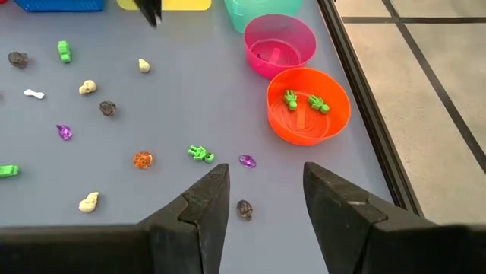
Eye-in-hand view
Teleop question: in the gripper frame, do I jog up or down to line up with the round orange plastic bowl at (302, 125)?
The gripper should go down.
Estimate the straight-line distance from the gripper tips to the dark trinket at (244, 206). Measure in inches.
It measures 7.9 in.
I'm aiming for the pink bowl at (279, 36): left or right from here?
Confirmed: right.
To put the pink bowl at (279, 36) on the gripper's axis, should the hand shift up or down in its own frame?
In the gripper's own frame, pointing straight at the pink bowl at (279, 36) requires the gripper to move up.
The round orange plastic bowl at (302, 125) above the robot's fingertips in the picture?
Yes.
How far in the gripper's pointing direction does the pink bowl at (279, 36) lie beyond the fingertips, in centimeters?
Still 37.7 cm.
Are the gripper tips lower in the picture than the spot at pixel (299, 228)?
No.
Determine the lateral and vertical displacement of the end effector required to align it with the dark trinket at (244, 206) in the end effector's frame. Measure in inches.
Move the gripper 0.4 in left and 5.1 in down.
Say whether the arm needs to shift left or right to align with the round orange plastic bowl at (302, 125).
Hmm, right.
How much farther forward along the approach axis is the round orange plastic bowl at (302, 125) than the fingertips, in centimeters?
Roughly 25.5 cm.
